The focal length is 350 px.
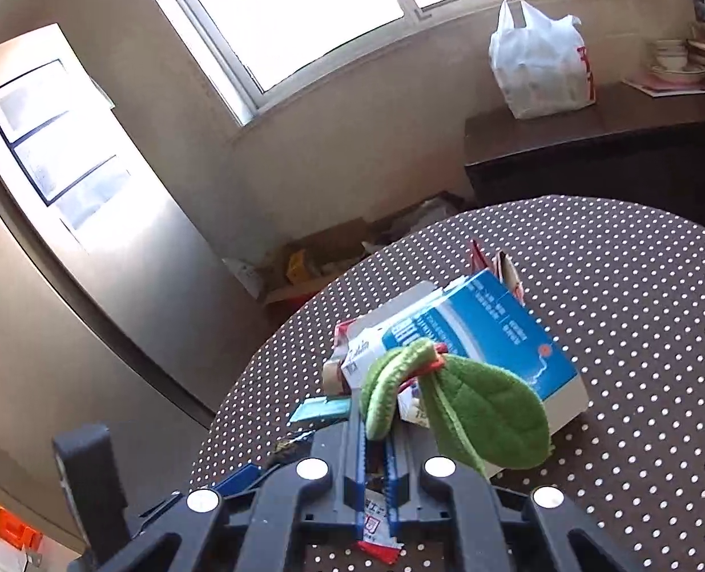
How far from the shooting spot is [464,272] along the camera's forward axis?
310 millimetres

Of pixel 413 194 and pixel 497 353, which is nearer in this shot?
pixel 497 353

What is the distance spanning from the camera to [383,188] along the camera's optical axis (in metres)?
1.19

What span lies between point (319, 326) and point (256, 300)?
101.9 centimetres

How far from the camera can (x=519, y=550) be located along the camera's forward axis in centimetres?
5.4

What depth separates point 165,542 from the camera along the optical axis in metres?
0.05

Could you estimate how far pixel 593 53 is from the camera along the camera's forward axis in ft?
2.14

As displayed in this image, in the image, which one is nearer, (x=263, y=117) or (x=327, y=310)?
(x=327, y=310)

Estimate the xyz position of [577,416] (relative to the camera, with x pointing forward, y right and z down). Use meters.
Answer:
(0.166, 0.133, 0.075)

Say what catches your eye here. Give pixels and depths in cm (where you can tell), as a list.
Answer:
- box [490, 340]: 18.7 cm
- white plastic bag [536, 65]: 60.8 cm
- steel fridge [51, 226]
- green felt leaf [479, 413]: 11.1 cm
- dark sideboard [651, 140]

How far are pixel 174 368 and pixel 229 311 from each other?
28.9cm

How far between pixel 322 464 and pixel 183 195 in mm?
1641

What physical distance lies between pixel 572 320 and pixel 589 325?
0.049 feet

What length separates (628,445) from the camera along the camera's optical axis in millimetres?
133

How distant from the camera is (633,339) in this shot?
0.17 meters

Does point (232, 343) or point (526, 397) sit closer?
point (526, 397)

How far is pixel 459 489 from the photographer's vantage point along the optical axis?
0.06 m

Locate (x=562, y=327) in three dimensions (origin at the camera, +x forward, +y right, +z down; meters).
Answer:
(0.217, 0.149, 0.028)
